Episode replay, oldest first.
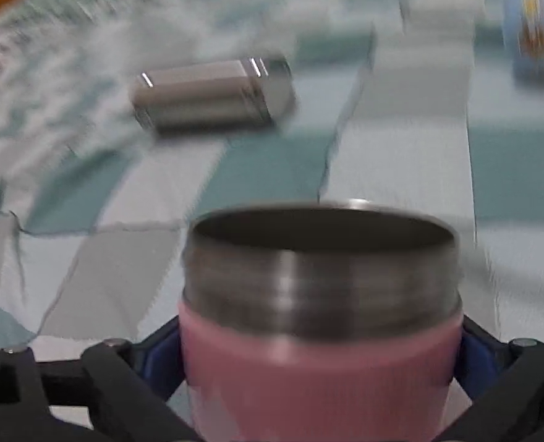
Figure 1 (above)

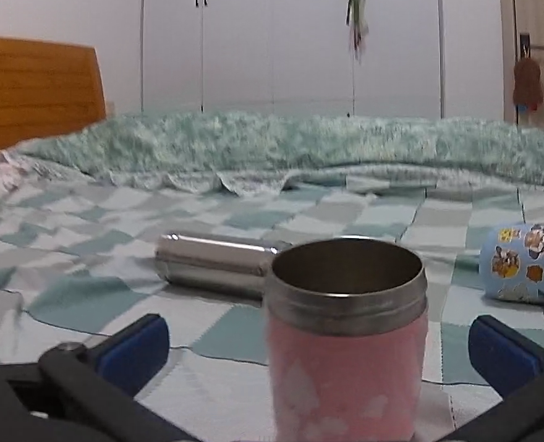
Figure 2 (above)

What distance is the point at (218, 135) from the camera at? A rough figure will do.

Close to 135 cm.

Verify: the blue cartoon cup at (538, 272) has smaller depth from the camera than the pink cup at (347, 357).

no

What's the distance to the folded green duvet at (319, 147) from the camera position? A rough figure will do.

Approximately 112 cm.

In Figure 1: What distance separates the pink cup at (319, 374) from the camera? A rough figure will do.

The depth is 9 cm.

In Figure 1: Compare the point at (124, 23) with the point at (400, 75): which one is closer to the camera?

The point at (400, 75) is closer.

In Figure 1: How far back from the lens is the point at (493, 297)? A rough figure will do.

20 cm or so.

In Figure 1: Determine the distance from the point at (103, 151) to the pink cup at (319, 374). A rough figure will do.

approx 41 cm

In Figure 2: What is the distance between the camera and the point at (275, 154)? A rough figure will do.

The point at (275, 154) sits about 116 cm away.

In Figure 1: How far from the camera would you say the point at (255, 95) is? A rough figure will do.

38 cm from the camera.

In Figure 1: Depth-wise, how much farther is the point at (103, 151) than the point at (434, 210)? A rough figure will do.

19 cm.

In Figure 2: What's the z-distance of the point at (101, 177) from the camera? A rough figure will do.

Depth: 119 cm.

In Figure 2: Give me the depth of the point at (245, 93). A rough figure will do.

The point at (245, 93) sits about 242 cm away.

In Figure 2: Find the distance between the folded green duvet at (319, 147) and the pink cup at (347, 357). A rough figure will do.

Estimated: 96 cm.

